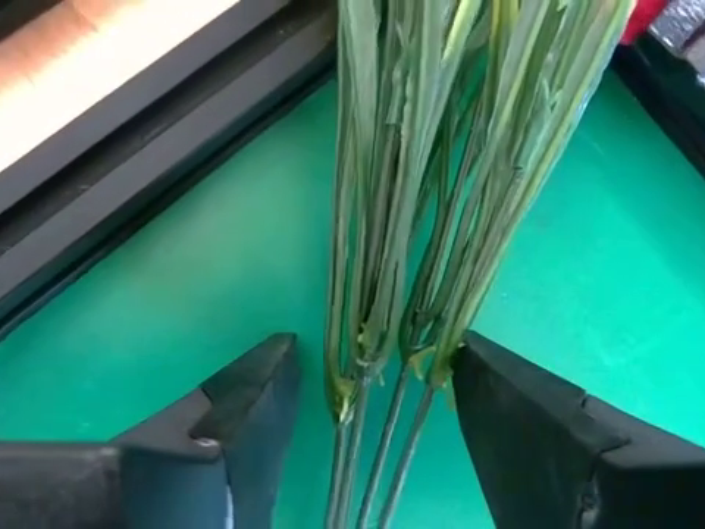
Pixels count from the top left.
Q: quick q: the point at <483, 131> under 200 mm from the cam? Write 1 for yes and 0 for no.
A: 1
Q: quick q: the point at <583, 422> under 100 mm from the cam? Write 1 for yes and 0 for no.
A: 1
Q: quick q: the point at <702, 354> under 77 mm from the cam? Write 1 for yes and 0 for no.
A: 0
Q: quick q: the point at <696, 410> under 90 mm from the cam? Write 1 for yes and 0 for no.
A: 0
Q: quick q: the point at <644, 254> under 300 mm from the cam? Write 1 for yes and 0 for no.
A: 1
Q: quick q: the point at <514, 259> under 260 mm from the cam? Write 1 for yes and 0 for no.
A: 1
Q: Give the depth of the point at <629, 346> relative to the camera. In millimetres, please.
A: roughly 126 mm
